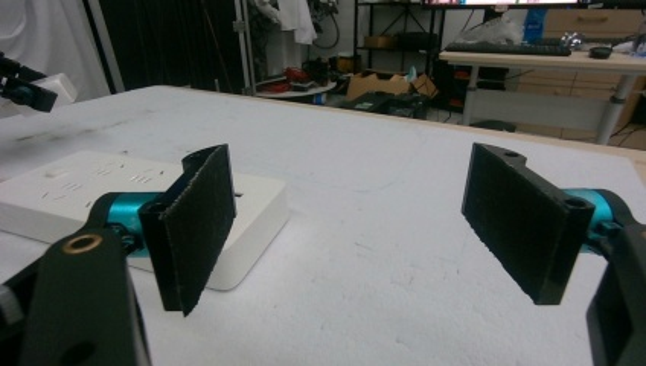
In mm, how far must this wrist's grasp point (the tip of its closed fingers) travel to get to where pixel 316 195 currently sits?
172

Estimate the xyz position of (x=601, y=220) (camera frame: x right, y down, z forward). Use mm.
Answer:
(66, 9, 77)

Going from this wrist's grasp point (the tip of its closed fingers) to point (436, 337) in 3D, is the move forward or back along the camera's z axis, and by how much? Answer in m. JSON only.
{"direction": "forward", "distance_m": 0.049}

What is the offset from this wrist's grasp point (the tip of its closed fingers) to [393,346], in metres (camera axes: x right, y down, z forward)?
(0.025, 0.072, 0.045)

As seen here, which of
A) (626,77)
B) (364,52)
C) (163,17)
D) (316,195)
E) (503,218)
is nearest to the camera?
(503,218)

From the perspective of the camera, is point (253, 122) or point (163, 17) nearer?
point (253, 122)

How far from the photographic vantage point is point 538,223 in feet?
0.26

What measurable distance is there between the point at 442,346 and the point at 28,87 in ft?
1.44

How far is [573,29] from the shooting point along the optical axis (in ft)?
6.14

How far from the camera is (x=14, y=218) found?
9.08 inches

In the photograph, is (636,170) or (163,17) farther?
(163,17)

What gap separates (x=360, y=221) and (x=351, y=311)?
83mm

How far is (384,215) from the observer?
0.26 m

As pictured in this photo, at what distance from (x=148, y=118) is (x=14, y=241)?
29.8 cm

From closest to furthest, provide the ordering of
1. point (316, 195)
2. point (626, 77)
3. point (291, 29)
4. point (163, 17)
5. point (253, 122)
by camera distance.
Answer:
point (316, 195) < point (253, 122) < point (626, 77) < point (163, 17) < point (291, 29)

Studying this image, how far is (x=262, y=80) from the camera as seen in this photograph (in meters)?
3.18

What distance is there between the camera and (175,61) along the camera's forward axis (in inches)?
71.18

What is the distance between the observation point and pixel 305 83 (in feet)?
10.34

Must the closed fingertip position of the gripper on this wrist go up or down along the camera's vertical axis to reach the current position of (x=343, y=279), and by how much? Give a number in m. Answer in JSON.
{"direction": "down", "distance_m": 0.051}

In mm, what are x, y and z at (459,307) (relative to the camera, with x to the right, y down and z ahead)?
(73, 67, 176)

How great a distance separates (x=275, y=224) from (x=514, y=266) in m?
0.16

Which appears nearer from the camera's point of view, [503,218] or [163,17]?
[503,218]

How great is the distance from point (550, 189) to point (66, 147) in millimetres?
488

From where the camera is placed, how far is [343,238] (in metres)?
0.23

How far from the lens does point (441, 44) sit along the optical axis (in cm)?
290.3

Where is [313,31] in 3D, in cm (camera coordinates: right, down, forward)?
(-9.1, -137.3, 300.6)

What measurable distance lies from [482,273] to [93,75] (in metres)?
1.95
